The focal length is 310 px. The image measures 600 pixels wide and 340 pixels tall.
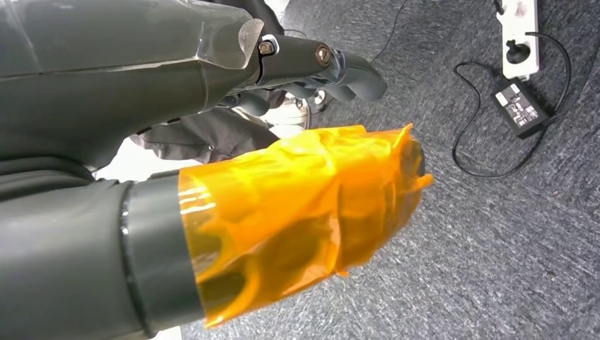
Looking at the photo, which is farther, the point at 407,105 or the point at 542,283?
the point at 407,105

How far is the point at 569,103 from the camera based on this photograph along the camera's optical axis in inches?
19.31

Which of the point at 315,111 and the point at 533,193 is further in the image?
the point at 315,111

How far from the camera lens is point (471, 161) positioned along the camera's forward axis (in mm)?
586

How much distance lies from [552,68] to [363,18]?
22.27 inches

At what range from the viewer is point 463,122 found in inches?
24.27

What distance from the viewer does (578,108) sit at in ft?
1.574

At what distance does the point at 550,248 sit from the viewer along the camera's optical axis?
46.3cm

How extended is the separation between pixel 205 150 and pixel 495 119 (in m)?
0.542

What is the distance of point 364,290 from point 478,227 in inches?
11.29

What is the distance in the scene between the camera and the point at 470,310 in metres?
0.521

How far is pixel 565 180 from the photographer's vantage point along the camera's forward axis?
47.0 centimetres

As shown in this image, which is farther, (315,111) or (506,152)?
(315,111)

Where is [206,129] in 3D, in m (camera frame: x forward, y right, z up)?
(0.499, -0.153, 0.062)

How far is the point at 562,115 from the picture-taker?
49.3 cm

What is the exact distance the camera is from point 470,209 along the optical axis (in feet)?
1.856

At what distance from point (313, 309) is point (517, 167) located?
0.574m

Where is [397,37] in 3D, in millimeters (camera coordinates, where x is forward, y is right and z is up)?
(816, 260, 350)

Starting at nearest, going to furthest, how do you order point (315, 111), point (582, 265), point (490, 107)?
point (582, 265) < point (490, 107) < point (315, 111)

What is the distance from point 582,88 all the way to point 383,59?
44.7 centimetres

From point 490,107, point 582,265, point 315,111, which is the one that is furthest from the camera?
point 315,111

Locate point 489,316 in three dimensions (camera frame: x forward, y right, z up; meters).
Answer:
(0.498, 0.311, -0.245)

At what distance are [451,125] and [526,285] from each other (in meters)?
0.320
